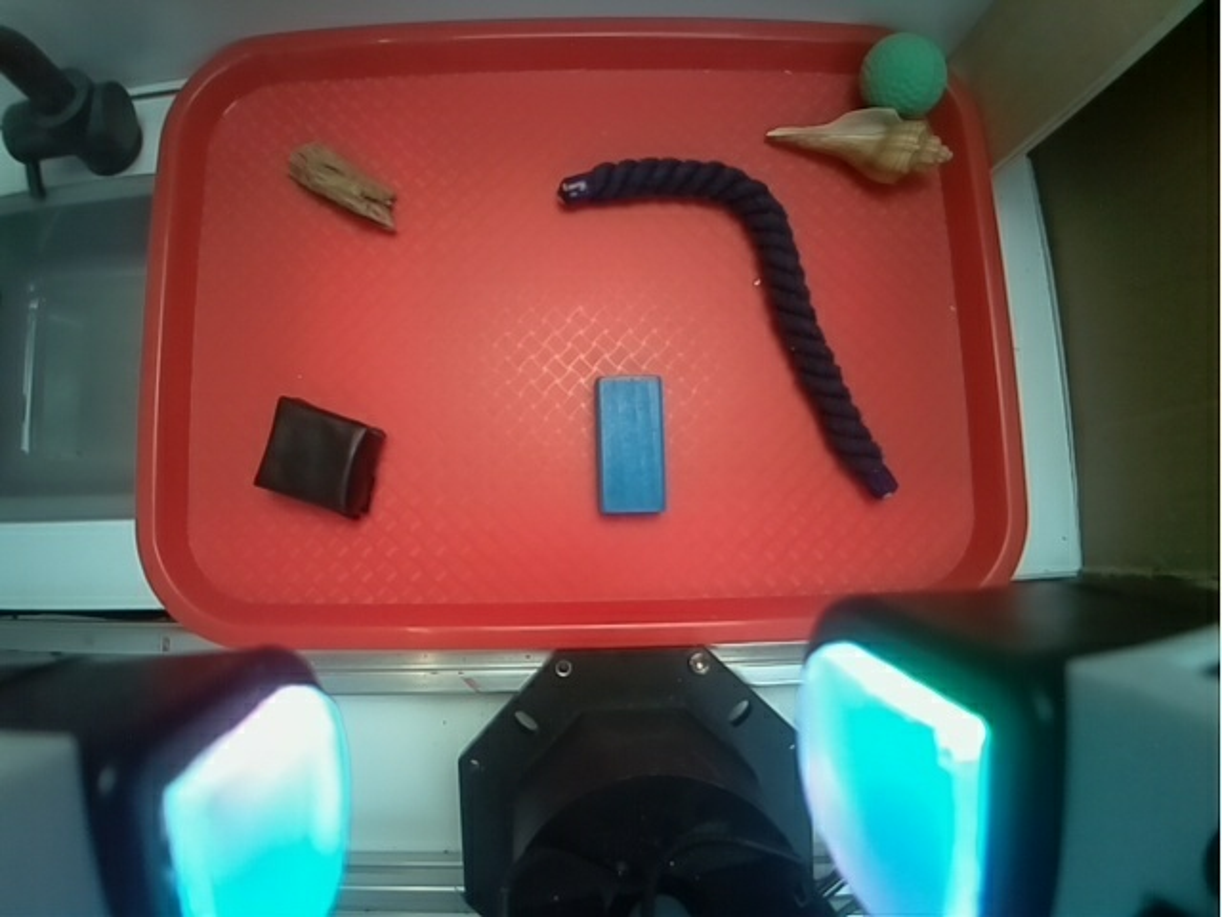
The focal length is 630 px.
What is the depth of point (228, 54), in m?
0.29
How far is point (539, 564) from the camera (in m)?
0.29
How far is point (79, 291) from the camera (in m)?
0.30
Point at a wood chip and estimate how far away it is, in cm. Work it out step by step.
Position in the image: (344, 186)
Opposite edges: (293, 154), (391, 213)
Size in pixels = √((391 - 293)² + (213 - 154)²) = 114 px
Physical size ≈ 5.6 cm
Depth = focal length · physical size / size in pixels = 630 · 5.6 / 114 = 30.9 cm
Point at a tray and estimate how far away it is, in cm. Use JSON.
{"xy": [573, 574], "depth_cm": 28.8}
